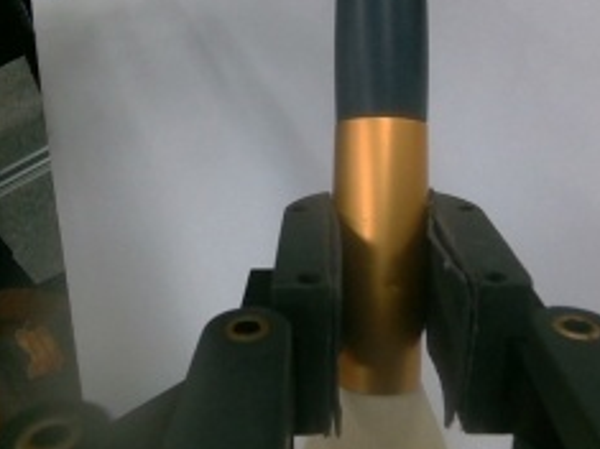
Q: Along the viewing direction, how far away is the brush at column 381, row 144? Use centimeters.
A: Approx. 8.1 centimeters
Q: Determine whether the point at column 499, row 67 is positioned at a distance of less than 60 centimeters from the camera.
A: Yep
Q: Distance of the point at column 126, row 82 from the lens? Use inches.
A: Approx. 12.7 inches
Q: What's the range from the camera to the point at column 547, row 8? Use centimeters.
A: Approx. 26.2 centimeters
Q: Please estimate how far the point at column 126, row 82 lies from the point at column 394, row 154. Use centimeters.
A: Approx. 27.7 centimeters
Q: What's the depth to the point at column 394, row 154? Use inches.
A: Approx. 3.2 inches
